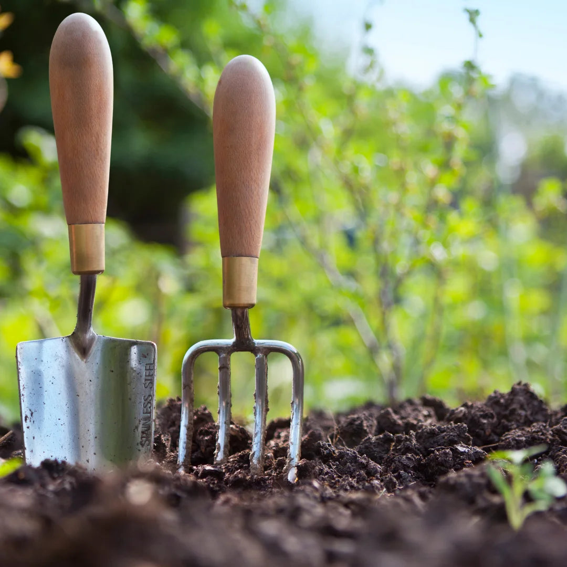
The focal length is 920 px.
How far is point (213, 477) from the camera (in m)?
0.47
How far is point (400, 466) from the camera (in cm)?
47.2
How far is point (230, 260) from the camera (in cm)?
50.1
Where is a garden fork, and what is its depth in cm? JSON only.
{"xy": [242, 255], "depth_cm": 50.1}
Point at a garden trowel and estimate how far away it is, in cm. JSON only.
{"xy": [84, 364], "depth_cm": 53.0}
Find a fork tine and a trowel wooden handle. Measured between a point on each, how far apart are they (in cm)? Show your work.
Fork tine: at (259, 415), depth ≈ 50.7 cm
Trowel wooden handle: at (83, 133), depth ≈ 51.2 cm
Difference in the image plane ≈ 18.4 cm
Depth difference = 51.2 − 50.7 = 0.5 cm
Straight-line distance = √(difference in the image plane² + depth difference²) = √(18.4² + 0.5²) = 18.4 cm
